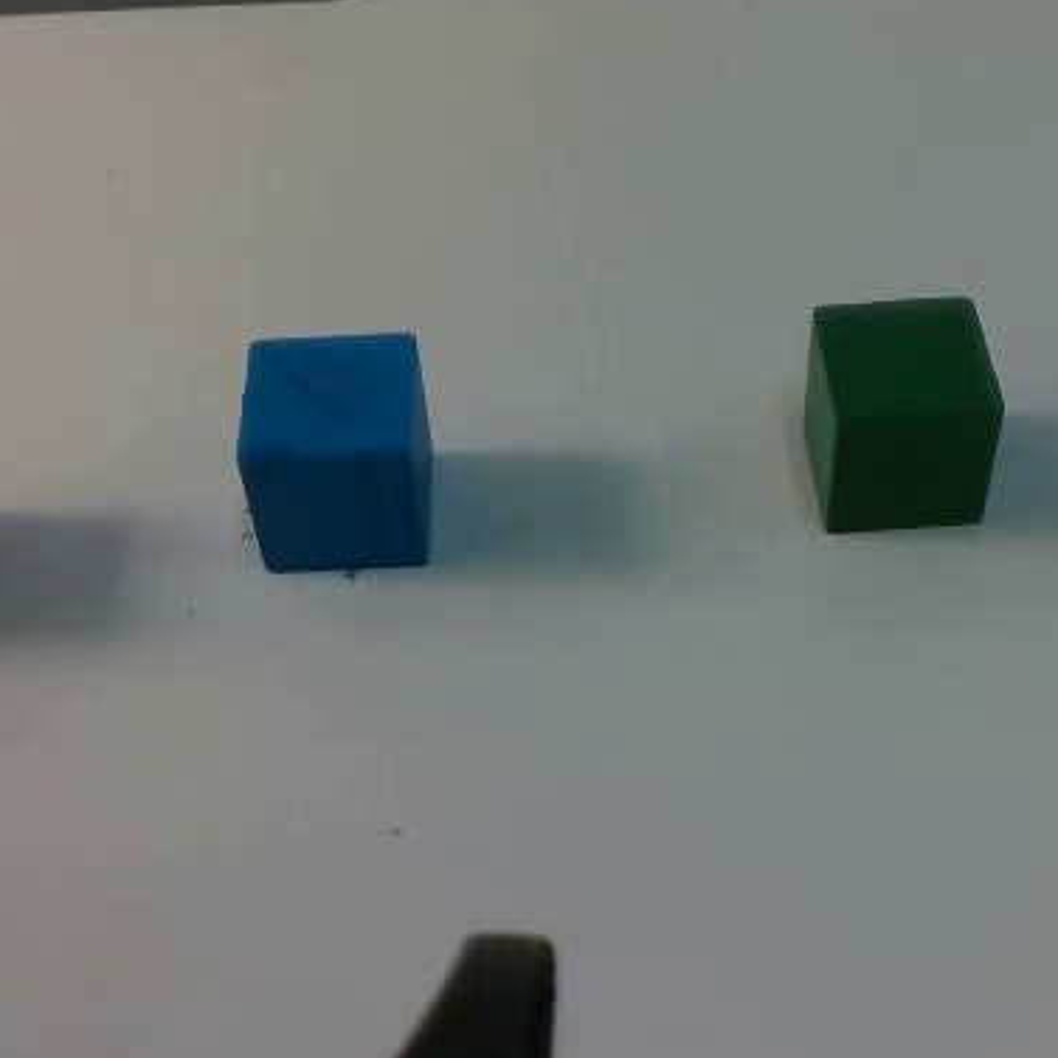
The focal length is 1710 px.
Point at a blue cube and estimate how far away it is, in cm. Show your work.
Location: (336, 454)
Edges: (328, 336), (340, 569)
Size in the image = sqrt((340 - 328)^2 + (569 - 336)^2) = 233 px
Actual size: about 6.9 cm
Depth = focal length * actual size / size in the image = 1710 * 6.9 / 233 = 50.6 cm
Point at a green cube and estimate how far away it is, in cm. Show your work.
Location: (904, 415)
Edges: (896, 302), (911, 527)
Size in the image = sqrt((911 - 896)^2 + (527 - 302)^2) = 225 px
Actual size: about 6.8 cm
Depth = focal length * actual size / size in the image = 1710 * 6.8 / 225 = 51.7 cm
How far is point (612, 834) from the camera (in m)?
0.454
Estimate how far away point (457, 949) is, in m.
0.432
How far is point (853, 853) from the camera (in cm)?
44.9
